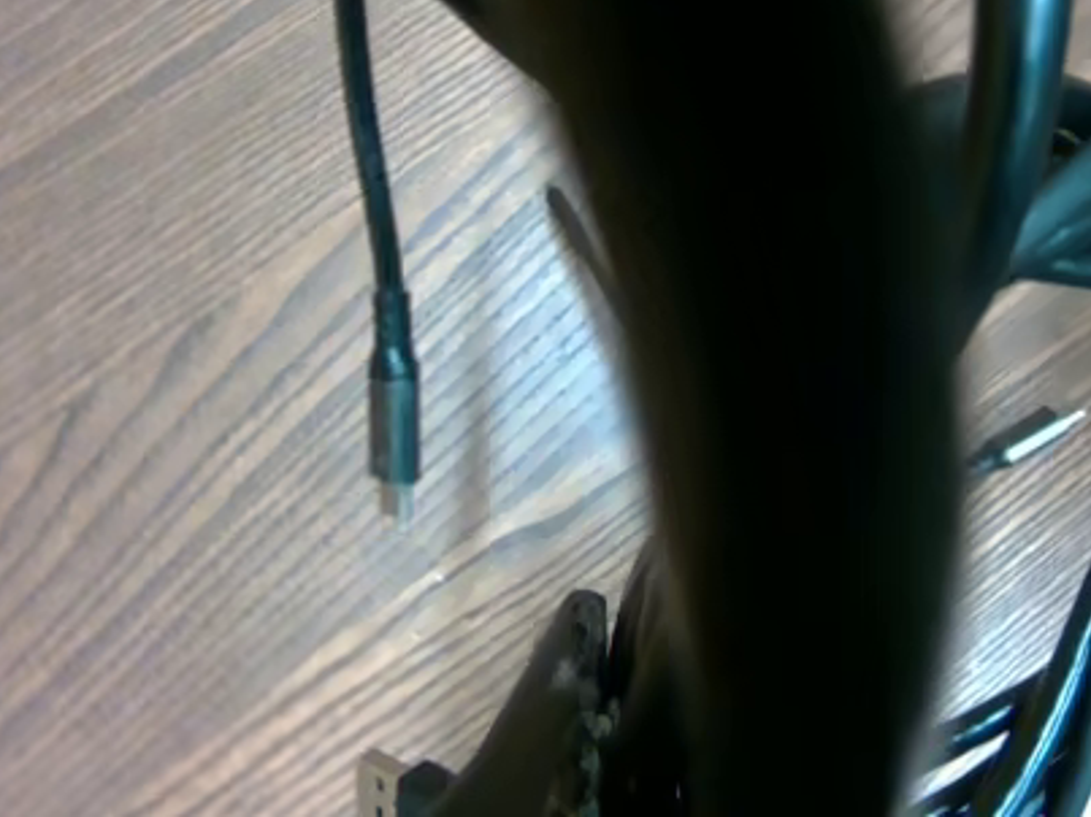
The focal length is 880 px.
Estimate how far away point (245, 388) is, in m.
0.300
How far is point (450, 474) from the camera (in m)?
0.295
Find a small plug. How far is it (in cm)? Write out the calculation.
Position in the image: (396, 409)
Edge pixels: (393, 290), (393, 515)
Apparent size = 515 - 290 = 225 px
True size ≈ 7.7 cm
Depth = focal length · true size / apparent size = 880 · 7.7 / 225 = 30.1 cm
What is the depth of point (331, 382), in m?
0.300
